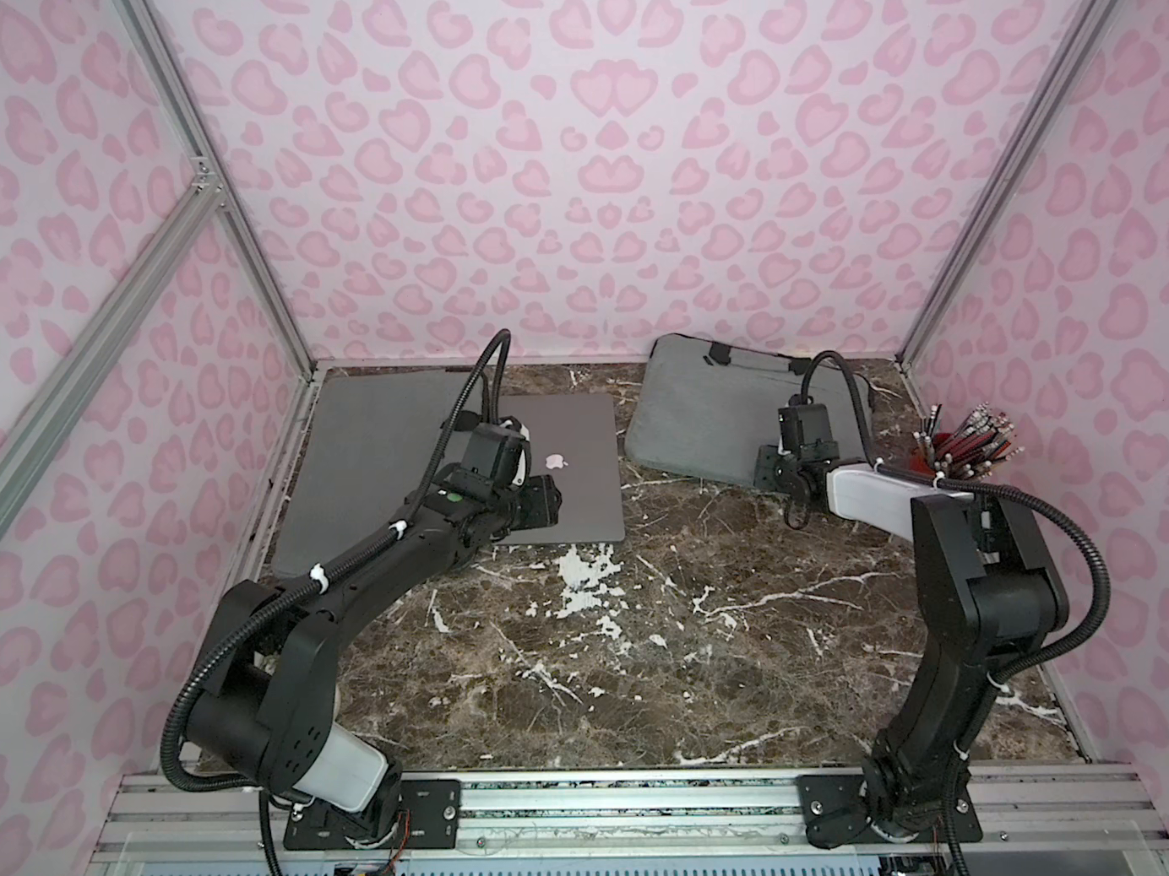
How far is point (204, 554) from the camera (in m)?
0.960
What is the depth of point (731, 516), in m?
1.014
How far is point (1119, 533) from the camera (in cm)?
80.7
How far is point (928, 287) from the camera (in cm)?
115.4
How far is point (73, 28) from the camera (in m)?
0.719
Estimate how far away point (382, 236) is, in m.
1.067
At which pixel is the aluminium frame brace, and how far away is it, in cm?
(103, 320), 73.5 cm
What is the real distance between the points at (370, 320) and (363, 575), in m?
0.781
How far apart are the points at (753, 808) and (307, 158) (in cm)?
108.6
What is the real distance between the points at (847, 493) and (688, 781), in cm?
41.3
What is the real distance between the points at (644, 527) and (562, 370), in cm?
37.7
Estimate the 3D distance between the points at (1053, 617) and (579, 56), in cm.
83.6
